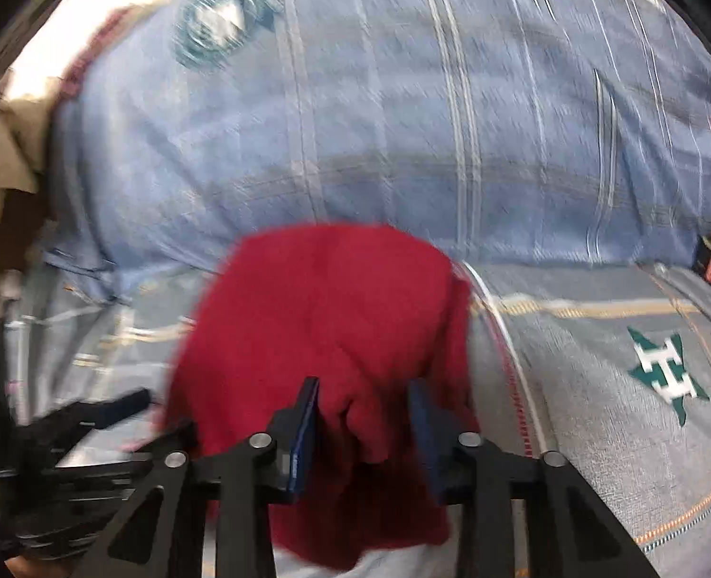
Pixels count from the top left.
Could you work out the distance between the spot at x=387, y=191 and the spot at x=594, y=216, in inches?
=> 8.8 inches
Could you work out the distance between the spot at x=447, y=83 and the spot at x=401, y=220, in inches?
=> 5.8 inches
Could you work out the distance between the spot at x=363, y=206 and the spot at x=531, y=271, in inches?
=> 7.2 inches
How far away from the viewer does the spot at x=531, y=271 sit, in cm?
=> 25.7 centimeters
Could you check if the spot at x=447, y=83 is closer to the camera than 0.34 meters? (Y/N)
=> Y
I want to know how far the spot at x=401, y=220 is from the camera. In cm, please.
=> 28.3 centimeters
